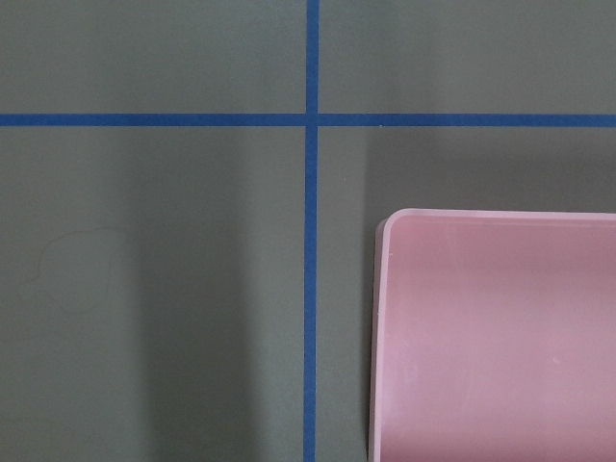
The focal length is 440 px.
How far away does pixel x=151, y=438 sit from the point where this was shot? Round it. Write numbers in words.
Thirty-eight centimetres
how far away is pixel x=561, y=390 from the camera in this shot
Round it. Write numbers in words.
Thirty-seven centimetres
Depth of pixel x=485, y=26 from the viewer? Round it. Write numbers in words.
Thirty-six centimetres
